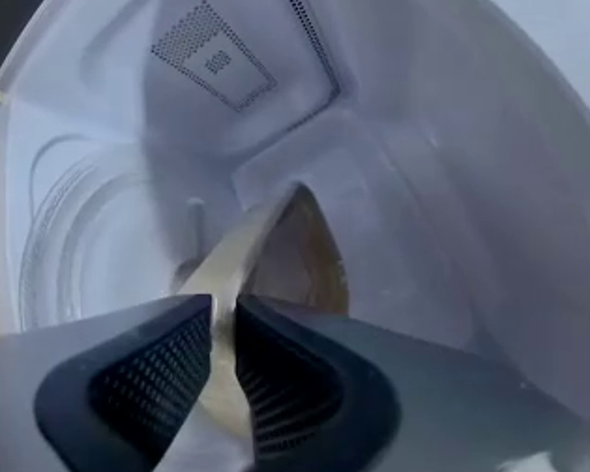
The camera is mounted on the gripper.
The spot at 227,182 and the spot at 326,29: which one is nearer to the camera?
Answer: the spot at 326,29
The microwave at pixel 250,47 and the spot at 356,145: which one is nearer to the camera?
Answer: the microwave at pixel 250,47
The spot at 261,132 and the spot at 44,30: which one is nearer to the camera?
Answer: the spot at 44,30
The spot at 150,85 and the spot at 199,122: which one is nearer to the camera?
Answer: the spot at 150,85
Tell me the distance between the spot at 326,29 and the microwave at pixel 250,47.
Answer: 6.9 centimeters
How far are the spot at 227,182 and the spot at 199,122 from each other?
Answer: 8.3 centimeters
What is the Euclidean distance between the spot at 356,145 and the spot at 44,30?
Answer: 30.4 centimeters
